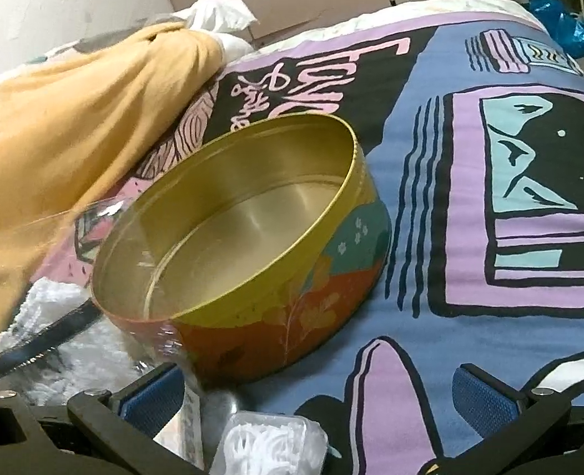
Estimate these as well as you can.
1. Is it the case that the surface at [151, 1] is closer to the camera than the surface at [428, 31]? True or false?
false
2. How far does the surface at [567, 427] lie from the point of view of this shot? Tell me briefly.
Approximately 0.067m.
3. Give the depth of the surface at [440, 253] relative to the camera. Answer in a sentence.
Its depth is about 0.314m.
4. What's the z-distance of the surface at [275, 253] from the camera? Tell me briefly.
About 0.414m from the camera.
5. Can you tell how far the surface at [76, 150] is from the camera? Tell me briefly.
0.663m, roughly.
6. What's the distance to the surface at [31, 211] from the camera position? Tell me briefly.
Looks like 0.605m.
